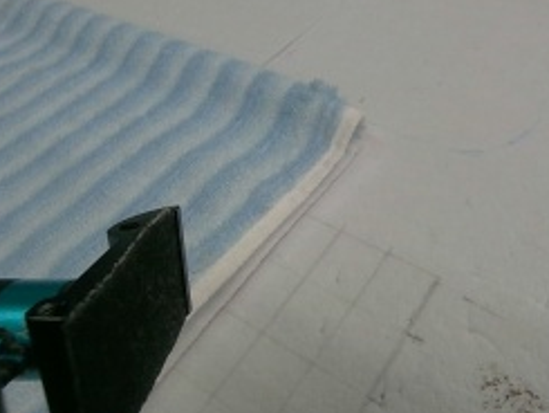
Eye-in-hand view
Give me the range from the camera to point (25,198). Roughly is fine. Answer: ~21 cm.
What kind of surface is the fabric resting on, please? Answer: A pale surface with faint drawn lines.
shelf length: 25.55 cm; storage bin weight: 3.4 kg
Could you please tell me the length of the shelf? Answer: 25.55 cm
Point (292,391) vs point (126,391): is the first one nearer the camera? Return a boolean. Answer: False
Checking: how far is the towel located at (68,122) from my camera right now? Roughly is fine. Answer: ~24 cm.
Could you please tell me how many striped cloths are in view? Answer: There is one striped cloth in view.
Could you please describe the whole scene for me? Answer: A blue and white striped cloth lies on a pale surface marked with faint pencil-like lines, some of them forming a grid. A black gripper part with a teal section reaches in from the lower left. There are some small brownish specks near the lower right corner.
